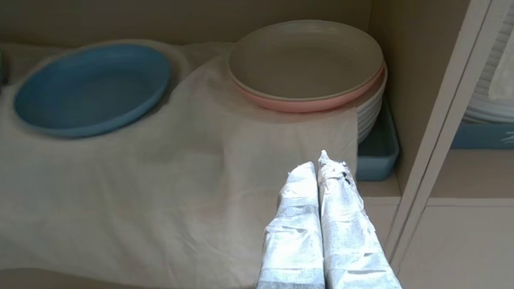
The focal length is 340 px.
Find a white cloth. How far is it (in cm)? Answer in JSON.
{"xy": [135, 207], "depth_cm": 41.9}
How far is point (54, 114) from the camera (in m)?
0.435
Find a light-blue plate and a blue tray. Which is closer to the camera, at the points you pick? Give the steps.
Light-blue plate: pixel (90, 93), depth ≈ 46.7 cm
Blue tray: pixel (378, 148), depth ≈ 41.9 cm
Compare the depths: 41.9 < 46.7
Answer: blue tray
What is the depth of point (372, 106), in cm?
40.5
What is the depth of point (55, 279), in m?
0.602
